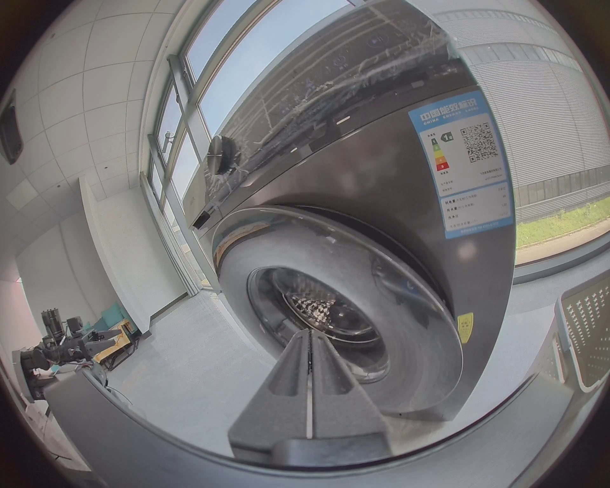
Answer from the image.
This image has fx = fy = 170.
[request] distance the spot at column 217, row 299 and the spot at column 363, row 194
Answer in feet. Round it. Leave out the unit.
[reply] 8
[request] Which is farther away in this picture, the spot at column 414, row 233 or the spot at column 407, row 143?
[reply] spot at column 414, row 233
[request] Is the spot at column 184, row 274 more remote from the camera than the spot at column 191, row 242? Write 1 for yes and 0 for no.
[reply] 1
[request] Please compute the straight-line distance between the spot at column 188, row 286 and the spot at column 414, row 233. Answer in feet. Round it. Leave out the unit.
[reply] 12
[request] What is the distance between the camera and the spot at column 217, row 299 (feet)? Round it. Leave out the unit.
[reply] 7
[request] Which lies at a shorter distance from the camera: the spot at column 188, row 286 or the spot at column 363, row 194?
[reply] spot at column 363, row 194
